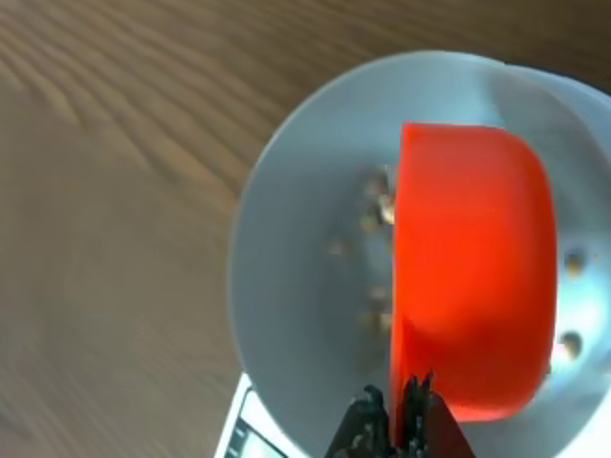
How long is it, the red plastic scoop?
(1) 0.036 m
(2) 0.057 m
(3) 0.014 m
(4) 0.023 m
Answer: (2) 0.057 m
